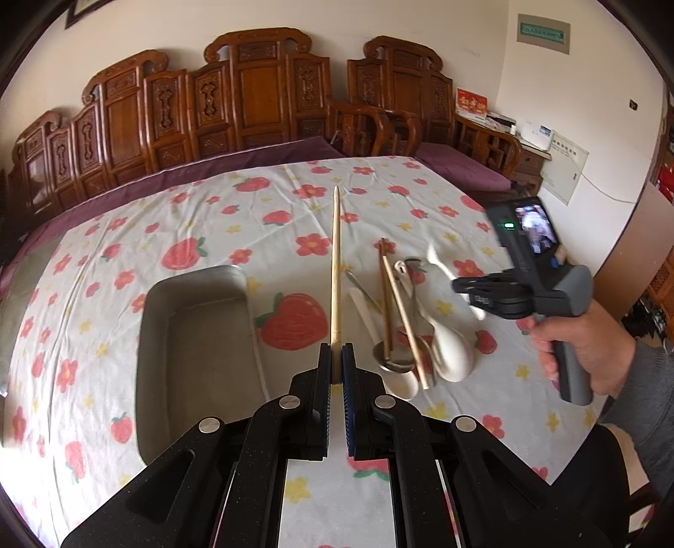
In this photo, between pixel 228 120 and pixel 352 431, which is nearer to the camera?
pixel 352 431

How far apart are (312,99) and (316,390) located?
4.406 feet

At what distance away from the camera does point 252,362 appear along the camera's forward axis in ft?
0.817

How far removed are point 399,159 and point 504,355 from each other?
638mm

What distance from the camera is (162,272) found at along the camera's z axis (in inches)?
12.99

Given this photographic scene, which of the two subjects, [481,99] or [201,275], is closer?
[201,275]

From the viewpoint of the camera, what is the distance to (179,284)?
0.260 m

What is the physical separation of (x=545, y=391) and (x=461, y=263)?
0.235 m

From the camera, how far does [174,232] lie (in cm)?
39.9

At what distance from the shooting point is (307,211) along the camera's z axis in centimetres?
44.9

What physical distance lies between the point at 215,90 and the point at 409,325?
1.282 meters

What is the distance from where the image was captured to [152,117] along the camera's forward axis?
0.787 metres

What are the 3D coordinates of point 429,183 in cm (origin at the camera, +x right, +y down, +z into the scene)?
(23.3, -26.0, 58.6)

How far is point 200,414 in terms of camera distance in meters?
0.203

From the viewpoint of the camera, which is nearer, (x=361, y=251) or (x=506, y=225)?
(x=506, y=225)

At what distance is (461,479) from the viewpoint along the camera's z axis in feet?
0.155

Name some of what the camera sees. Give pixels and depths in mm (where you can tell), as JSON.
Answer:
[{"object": "metal tray", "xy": [189, 337], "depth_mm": 259}, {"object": "pale chopstick", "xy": [335, 270]}]

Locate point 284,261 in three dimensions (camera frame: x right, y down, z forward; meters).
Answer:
(-0.073, -0.036, 0.356)
